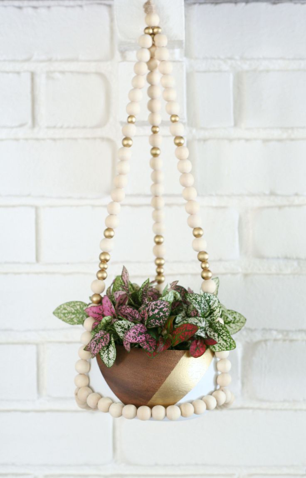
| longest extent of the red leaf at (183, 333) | 37 mm |
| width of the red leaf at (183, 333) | 21 mm |
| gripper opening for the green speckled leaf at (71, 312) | 33 mm |
